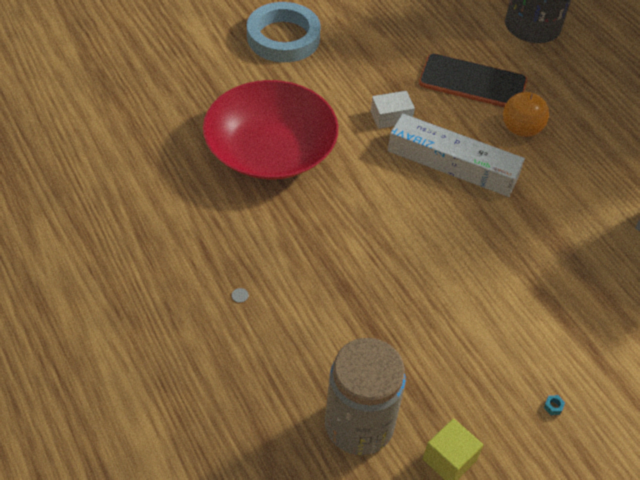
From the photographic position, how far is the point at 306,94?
4.167 ft

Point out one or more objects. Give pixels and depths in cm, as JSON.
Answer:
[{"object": "block", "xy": [391, 108], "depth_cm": 127.2}, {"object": "phone", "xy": [471, 80], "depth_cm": 134.4}]

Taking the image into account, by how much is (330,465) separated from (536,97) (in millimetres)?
585

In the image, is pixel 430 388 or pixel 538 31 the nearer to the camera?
pixel 430 388

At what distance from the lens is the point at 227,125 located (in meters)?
1.26

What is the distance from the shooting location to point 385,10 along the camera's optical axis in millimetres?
1445

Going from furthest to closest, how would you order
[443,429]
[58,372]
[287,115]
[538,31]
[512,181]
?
[538,31]
[287,115]
[512,181]
[58,372]
[443,429]

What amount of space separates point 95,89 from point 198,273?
35.5cm

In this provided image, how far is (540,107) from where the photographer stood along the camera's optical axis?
125.2 cm

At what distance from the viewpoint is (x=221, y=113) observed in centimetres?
125.3

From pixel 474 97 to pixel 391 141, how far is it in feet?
0.54

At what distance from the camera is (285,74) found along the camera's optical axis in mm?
1346

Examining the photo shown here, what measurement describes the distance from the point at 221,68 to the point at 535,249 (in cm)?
51.9

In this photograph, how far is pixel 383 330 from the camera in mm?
1086

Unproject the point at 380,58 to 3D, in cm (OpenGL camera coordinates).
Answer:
(8.9, 26.8, -137.6)

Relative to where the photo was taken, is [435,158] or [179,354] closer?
[179,354]

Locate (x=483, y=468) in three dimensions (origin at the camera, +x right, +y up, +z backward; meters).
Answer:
(0.173, -0.242, -0.986)

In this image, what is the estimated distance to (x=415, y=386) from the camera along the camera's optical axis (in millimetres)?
1043
